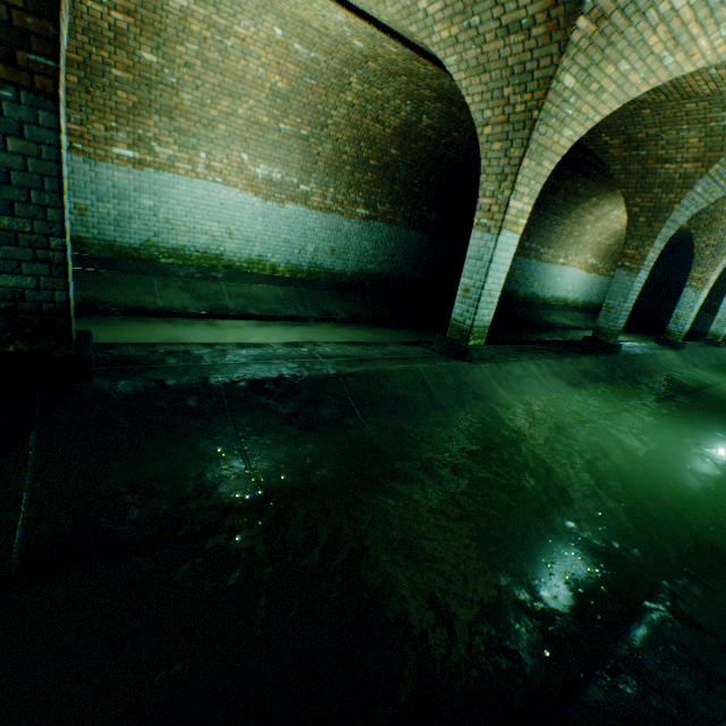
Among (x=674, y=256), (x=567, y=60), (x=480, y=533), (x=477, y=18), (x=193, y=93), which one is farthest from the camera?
(x=674, y=256)

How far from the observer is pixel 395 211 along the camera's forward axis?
31.7ft

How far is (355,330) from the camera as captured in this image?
7.89m

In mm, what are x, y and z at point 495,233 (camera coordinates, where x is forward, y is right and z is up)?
(4922, 1792, 1761)

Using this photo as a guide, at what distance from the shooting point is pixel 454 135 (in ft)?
28.1

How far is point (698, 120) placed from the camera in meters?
5.92

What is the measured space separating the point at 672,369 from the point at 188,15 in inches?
493

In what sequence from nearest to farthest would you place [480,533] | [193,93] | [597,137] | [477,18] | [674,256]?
[480,533], [477,18], [193,93], [597,137], [674,256]

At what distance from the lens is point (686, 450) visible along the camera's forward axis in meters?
5.04

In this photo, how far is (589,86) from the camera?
4.11m

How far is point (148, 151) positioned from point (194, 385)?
18.4 ft

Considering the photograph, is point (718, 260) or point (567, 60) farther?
point (718, 260)

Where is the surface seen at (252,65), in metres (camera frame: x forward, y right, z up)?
(6.19, -1.89, 5.08)

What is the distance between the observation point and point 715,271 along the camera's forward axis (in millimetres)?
10461

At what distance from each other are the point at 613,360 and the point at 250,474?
8.36 m

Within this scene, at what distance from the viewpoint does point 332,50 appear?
612cm

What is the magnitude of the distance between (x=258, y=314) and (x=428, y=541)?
18.6 ft

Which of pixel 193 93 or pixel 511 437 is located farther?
pixel 193 93

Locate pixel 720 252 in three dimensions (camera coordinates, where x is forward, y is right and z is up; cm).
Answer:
(1021, 1007, 311)

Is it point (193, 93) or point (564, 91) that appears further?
point (193, 93)

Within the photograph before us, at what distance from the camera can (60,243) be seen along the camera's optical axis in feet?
8.18

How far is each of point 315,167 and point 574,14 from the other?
5641 mm

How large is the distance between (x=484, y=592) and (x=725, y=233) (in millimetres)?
12967
